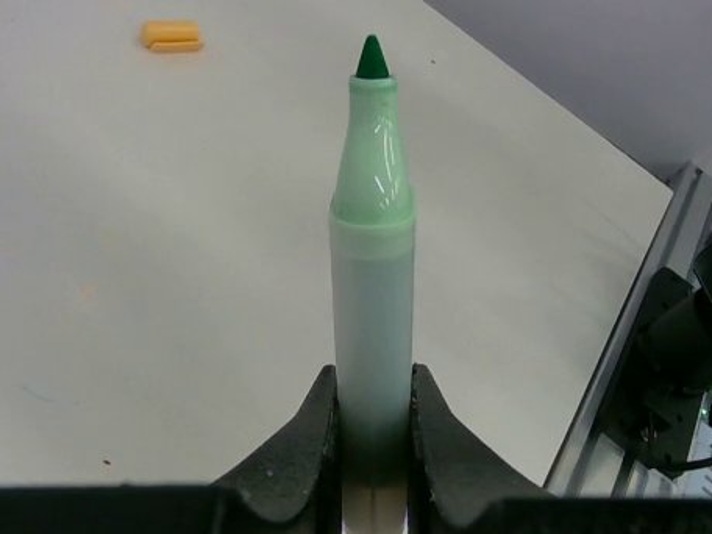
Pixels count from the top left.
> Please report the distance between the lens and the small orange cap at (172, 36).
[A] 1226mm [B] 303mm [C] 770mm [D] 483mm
[D] 483mm
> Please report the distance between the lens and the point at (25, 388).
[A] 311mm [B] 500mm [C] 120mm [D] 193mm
[A] 311mm
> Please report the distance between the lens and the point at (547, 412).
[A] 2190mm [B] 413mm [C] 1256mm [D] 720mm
[B] 413mm
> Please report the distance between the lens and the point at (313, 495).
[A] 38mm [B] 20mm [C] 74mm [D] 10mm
[C] 74mm
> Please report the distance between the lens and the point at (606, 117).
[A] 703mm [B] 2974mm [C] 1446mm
[A] 703mm
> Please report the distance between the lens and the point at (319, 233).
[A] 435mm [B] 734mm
[A] 435mm
